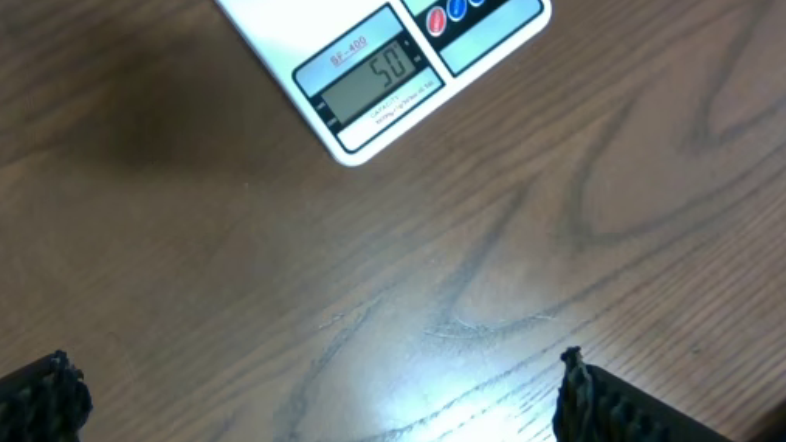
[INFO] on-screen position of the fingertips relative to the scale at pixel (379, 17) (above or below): below
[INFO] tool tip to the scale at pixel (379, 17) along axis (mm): 220
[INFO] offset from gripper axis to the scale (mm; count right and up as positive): [+29, +48]
